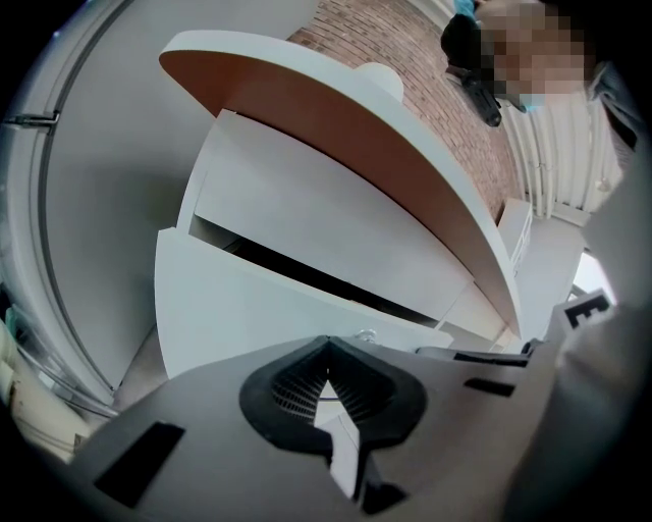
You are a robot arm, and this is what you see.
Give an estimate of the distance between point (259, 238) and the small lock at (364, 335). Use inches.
4.4in
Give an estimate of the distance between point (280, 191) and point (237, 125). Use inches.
2.2in
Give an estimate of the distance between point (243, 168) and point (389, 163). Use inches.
3.6in
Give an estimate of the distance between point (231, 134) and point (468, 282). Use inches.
11.8in
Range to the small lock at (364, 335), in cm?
11.6cm
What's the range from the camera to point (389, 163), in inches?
2.7in
